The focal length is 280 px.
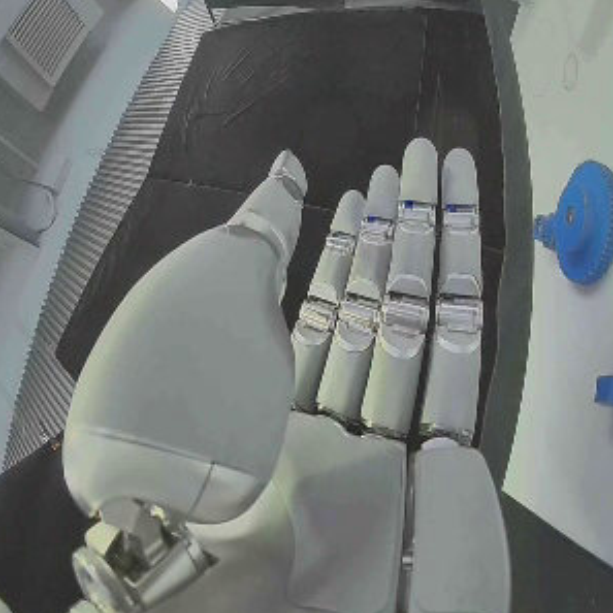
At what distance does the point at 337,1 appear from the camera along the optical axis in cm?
89.6

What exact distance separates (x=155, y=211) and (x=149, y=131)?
44.5 cm

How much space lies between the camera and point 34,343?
3.327 ft

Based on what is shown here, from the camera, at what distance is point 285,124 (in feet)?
2.805

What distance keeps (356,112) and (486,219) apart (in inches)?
18.34

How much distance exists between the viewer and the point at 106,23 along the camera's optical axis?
4.052 ft

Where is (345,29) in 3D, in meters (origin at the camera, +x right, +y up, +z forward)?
(0.190, 0.849, 0.868)

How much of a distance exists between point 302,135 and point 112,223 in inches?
35.51

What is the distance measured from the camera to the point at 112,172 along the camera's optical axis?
1109mm

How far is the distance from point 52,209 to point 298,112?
1481 mm

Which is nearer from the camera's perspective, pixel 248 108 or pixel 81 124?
pixel 248 108

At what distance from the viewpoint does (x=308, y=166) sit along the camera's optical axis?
0.806 meters

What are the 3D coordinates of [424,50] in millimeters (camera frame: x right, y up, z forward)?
(442, 680, 761)

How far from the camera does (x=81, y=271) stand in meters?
1.020

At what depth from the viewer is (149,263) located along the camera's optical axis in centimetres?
89.4

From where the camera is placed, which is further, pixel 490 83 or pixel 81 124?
pixel 81 124

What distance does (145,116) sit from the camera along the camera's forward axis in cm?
112.9

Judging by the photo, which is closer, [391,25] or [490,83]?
[490,83]

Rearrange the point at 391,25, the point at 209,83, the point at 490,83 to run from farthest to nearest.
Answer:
the point at 209,83
the point at 391,25
the point at 490,83

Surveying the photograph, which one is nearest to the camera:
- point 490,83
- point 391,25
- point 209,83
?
point 490,83

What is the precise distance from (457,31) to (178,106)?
1.203m

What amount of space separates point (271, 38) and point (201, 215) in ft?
2.349

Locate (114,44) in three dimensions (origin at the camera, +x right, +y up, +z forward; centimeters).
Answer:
(-132.2, 146.2, 126.9)
